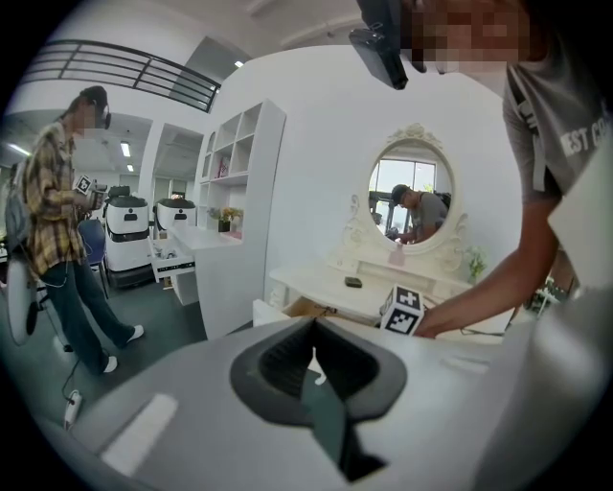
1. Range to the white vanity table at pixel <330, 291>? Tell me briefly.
Roughly 511 millimeters.
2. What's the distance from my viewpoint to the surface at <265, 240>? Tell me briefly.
The camera is 1199 millimeters from the surface at <265, 240>.
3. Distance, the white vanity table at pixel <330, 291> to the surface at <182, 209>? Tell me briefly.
Straight line: 2095 millimeters.
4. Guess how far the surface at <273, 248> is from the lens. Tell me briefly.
About 1186 millimeters from the camera.
